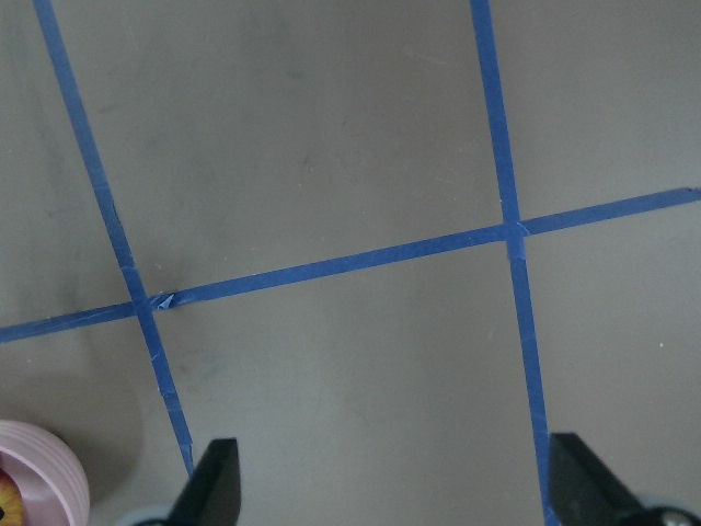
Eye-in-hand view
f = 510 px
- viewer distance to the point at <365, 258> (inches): 12.3
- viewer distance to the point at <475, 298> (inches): 12.6
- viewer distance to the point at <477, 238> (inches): 12.2
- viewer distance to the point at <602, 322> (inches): 12.7
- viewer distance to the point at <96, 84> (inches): 11.4
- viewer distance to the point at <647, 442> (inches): 13.5
